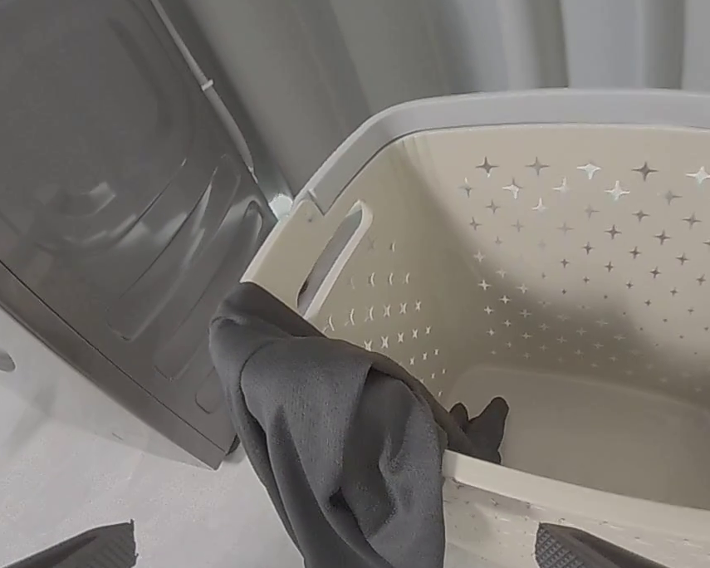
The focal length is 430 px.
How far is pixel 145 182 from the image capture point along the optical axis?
1.466ft

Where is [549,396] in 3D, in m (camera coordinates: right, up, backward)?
(0.230, -0.130, -0.476)

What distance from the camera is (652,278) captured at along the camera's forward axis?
1.094 ft

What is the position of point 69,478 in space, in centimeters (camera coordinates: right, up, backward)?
(-51.1, -34.7, -63.2)

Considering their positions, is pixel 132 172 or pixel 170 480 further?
pixel 170 480

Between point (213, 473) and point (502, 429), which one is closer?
point (502, 429)

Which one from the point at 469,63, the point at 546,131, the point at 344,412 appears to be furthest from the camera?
the point at 469,63

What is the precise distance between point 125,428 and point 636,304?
605mm

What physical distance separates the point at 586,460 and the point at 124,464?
675 mm

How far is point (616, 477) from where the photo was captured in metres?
0.39

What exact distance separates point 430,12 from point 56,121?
548 mm

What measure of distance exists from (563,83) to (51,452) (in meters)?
1.13

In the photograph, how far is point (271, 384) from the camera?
6.86 inches

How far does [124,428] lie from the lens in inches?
19.82

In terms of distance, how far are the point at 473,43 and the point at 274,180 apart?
41.6 centimetres

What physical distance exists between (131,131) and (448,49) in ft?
1.61

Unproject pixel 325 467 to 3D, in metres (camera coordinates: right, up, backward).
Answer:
(-0.011, -0.071, -0.158)

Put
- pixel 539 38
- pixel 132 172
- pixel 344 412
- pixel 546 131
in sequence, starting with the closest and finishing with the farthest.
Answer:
pixel 344 412
pixel 546 131
pixel 132 172
pixel 539 38

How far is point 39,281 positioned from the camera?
32.9 centimetres

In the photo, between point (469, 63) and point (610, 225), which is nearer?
point (610, 225)

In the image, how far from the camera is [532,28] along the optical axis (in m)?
0.54

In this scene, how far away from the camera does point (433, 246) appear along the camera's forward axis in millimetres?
404

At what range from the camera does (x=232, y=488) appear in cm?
53.3
